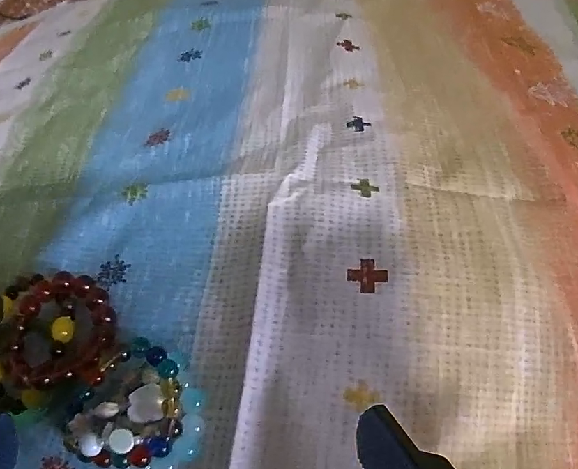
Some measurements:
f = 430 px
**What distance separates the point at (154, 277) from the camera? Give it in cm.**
Approximately 22.5 cm.

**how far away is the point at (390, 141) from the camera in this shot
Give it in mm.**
273 mm, roughly.

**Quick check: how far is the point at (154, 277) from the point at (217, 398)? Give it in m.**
I'd say 0.078 m.

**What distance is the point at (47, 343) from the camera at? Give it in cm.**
Looks like 19.7 cm.

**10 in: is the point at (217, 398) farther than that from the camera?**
No.

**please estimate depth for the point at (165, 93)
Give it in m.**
Maybe 0.334 m.

